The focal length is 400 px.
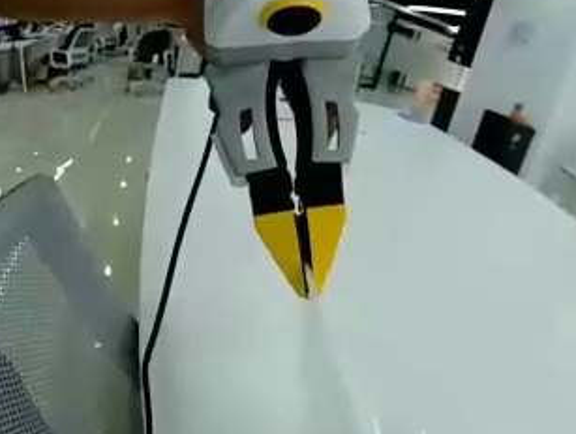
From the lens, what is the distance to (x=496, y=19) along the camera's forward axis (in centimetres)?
252.6

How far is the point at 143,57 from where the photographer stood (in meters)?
4.568

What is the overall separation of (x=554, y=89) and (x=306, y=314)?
2.548m

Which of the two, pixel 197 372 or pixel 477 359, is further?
pixel 477 359

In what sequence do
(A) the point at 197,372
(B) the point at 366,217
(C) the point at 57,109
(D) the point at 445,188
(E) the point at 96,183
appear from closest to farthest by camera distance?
(A) the point at 197,372 → (B) the point at 366,217 → (D) the point at 445,188 → (E) the point at 96,183 → (C) the point at 57,109

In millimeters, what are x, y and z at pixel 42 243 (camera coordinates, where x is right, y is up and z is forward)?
(-186, -13, 259)

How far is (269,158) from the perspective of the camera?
0.206 m

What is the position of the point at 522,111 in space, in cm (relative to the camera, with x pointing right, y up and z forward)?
(156.3, 78.1, 233.1)

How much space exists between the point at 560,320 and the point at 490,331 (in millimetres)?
167

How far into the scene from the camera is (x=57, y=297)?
0.855 ft

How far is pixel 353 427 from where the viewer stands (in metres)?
0.277

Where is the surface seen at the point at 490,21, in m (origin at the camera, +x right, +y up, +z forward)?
(1.501, 1.614, 2.586)

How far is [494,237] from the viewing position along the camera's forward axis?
69.7cm

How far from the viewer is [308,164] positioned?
20.9 cm

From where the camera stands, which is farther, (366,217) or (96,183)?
(96,183)

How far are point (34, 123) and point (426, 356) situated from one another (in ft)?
14.194

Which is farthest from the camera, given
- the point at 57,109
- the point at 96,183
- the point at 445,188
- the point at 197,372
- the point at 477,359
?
the point at 57,109

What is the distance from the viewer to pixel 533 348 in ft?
1.325

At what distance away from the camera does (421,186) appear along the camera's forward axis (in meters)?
0.855

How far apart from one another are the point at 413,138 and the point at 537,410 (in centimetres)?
114.6

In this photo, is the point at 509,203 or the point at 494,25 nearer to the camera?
the point at 509,203

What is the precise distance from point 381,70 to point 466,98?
319.3 centimetres

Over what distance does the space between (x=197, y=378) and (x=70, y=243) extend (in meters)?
0.154
